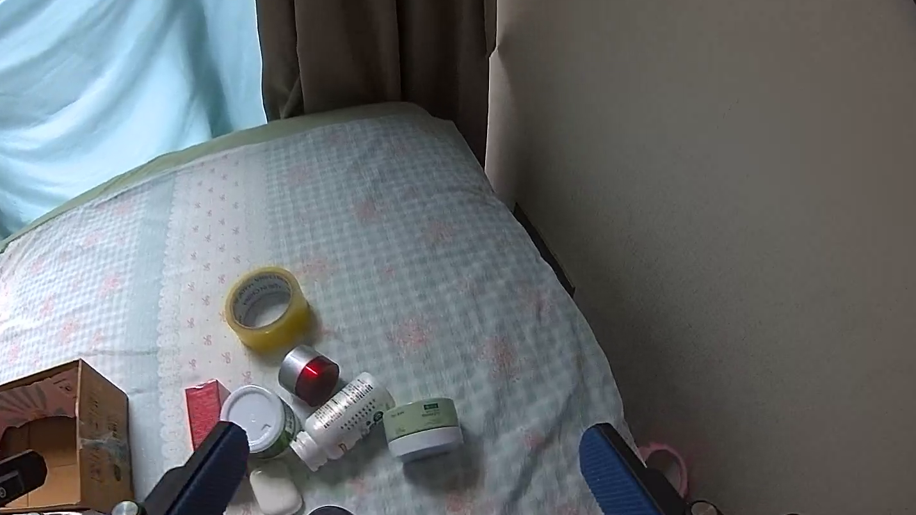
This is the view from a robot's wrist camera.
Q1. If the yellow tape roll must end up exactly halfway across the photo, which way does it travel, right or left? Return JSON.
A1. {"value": "right"}

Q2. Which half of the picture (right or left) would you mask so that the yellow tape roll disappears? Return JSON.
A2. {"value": "left"}

